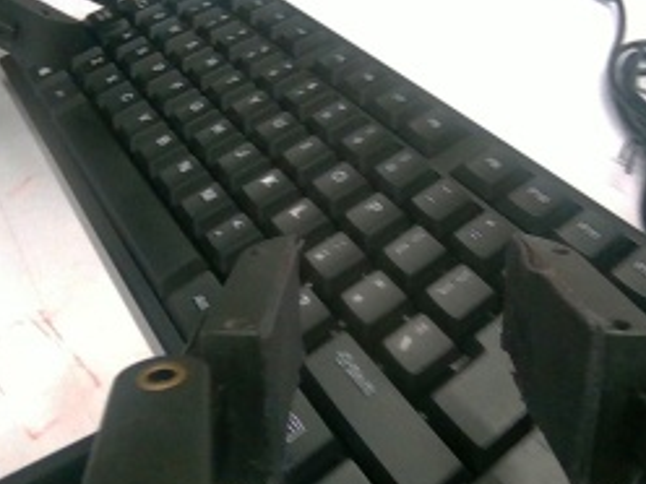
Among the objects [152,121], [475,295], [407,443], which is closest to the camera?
[407,443]

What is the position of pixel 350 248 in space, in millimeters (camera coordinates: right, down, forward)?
(8, 2, 167)

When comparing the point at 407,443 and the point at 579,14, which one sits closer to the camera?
the point at 407,443

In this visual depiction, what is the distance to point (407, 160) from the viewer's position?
18.5 centimetres

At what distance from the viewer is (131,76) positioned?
0.251m

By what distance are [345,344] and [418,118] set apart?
9.1 centimetres

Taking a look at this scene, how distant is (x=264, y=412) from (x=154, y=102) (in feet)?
0.627

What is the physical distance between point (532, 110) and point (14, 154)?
223 millimetres

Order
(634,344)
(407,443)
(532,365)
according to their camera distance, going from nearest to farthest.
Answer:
1. (634,344)
2. (532,365)
3. (407,443)

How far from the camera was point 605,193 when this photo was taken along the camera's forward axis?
0.195m

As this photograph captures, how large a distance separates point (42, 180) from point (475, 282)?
0.185m

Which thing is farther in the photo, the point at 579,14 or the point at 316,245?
the point at 579,14

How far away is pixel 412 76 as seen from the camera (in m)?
0.251

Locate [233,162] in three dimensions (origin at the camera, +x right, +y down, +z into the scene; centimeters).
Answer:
(-3.1, -2.8, 20.0)

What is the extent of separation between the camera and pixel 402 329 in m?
0.147

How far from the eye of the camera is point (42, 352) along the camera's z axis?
186 millimetres

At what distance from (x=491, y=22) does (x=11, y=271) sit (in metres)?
0.235

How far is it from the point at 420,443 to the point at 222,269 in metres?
0.080

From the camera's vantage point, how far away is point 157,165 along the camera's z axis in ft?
0.682

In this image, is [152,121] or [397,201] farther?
[152,121]

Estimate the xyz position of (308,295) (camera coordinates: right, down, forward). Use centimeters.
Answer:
(-0.4, 1.5, 15.9)

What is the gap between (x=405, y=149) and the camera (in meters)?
0.189

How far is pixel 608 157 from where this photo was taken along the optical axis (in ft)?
0.675
